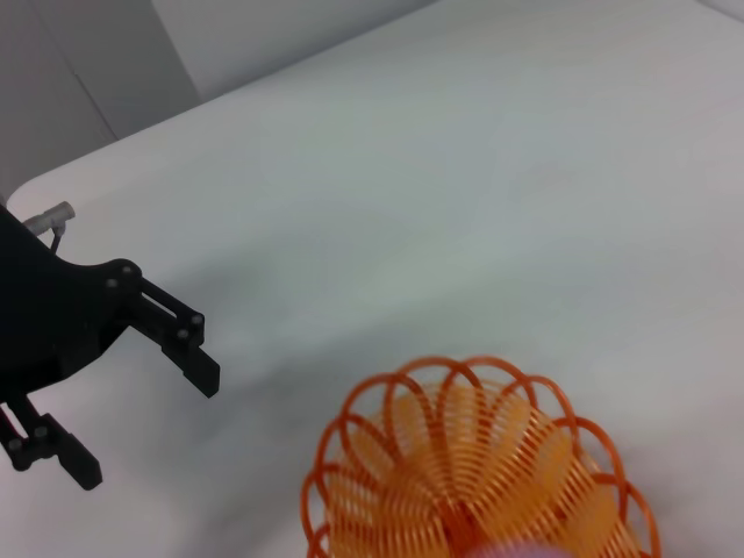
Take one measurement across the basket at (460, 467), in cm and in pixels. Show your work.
Actual span ≈ 12.7 cm
Edge pixels: (315, 457), (619, 457)
Span in pixels = 619 - 315 = 304 px
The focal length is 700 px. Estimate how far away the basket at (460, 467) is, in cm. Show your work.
Depth = focal length × actual span / span in pixels = 700 × 12.7 / 304 = 29.2 cm
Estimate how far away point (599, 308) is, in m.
0.362
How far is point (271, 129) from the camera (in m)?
0.601
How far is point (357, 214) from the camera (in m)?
0.479
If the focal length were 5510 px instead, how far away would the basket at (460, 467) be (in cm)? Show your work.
Depth = focal length × actual span / span in pixels = 5510 × 12.7 / 304 = 230.2 cm
